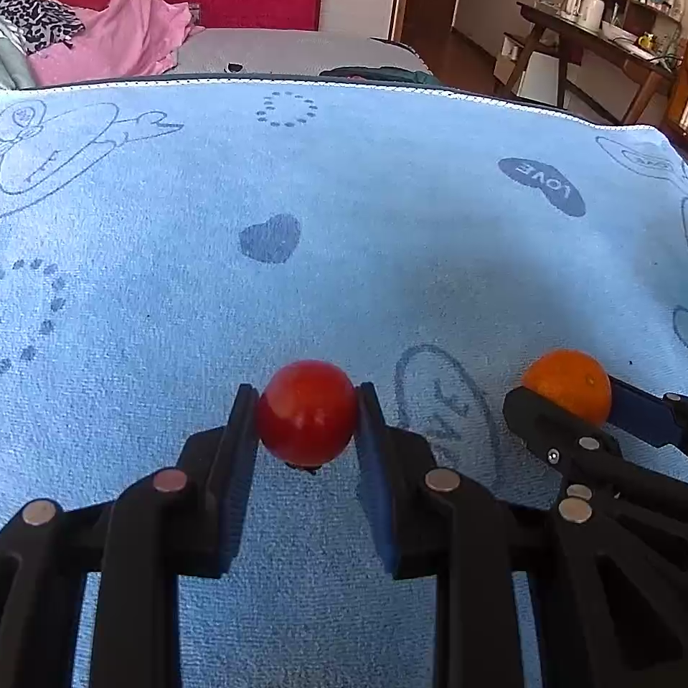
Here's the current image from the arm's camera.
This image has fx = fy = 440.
Determine the physical width of the tomato located at <307, 413>.

0.027 metres

Which sits closer to the camera, the tomato located at <307, 413> or the towel located at <239, 312>, in this frame?

the tomato

